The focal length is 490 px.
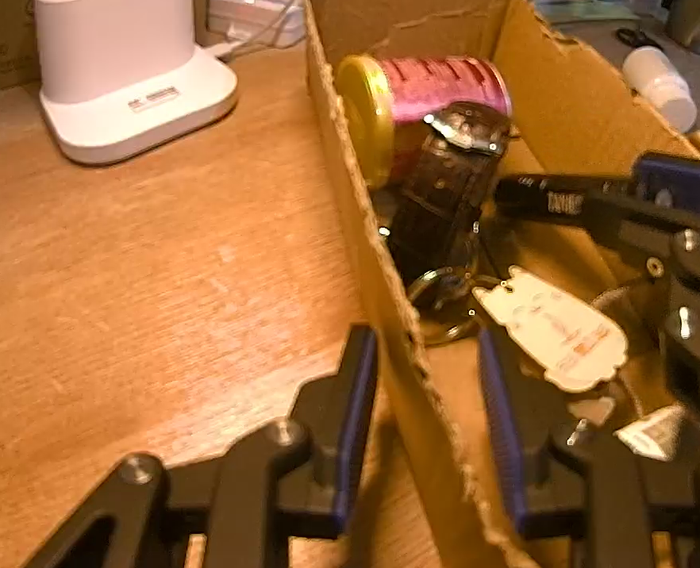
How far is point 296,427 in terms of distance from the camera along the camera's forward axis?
0.083 m

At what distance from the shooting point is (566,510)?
0.218 ft

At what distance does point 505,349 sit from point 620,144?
128 millimetres

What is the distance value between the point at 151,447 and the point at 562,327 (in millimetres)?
128

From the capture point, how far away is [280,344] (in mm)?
163

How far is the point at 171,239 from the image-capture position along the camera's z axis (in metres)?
0.186

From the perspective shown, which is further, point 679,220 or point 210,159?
point 210,159

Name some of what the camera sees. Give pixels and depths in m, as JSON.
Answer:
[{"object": "open brown cardboard box", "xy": [403, 343], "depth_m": 0.099}]

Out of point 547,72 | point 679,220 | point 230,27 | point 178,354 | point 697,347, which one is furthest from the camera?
point 230,27

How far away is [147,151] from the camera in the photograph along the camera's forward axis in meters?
0.216

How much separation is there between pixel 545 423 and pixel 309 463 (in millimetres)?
43

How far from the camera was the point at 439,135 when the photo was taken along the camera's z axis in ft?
0.452

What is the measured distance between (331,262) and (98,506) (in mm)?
134

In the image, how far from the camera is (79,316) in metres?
0.158

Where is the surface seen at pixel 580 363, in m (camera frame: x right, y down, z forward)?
(0.062, 0.023, 0.122)

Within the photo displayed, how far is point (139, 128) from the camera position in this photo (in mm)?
208

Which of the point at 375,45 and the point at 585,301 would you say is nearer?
the point at 585,301

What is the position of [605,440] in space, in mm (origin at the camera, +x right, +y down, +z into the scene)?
(43, 29, 73)
